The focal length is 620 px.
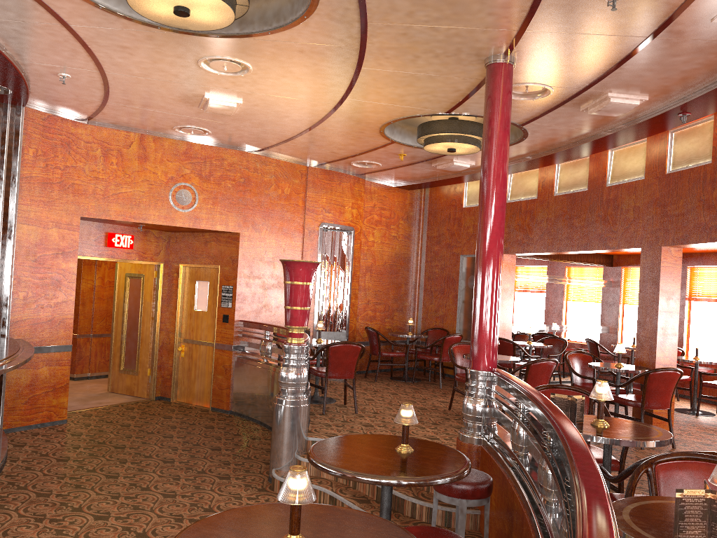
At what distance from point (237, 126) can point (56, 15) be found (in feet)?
9.78

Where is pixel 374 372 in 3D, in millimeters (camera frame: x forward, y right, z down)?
(10385, 264, 1583)

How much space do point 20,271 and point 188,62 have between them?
129 inches

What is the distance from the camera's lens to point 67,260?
23.8 ft

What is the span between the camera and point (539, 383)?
629cm

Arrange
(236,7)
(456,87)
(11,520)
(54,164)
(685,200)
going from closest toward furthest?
(236,7) → (11,520) → (456,87) → (685,200) → (54,164)

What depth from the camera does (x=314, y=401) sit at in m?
7.44

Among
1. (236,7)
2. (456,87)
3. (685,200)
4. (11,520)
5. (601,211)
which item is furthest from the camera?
(601,211)

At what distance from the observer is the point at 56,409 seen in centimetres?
722

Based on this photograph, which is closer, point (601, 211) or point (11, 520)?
point (11, 520)

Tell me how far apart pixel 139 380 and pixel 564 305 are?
688 cm

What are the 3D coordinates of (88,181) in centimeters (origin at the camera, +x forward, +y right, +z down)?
(742, -323, -115)

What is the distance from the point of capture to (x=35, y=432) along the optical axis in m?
6.84

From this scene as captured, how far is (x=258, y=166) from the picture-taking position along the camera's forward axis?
8.57 metres

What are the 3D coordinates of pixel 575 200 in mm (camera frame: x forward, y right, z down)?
(8217, 2877, -1018)

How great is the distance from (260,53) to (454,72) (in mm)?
1566

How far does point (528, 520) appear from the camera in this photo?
121 inches

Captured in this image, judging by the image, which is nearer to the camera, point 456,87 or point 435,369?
point 456,87

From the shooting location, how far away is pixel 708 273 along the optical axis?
946 centimetres

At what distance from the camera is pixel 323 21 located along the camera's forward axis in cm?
423

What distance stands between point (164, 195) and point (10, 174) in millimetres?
1759

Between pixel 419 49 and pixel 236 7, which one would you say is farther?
pixel 419 49

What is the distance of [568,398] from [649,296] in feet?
13.1
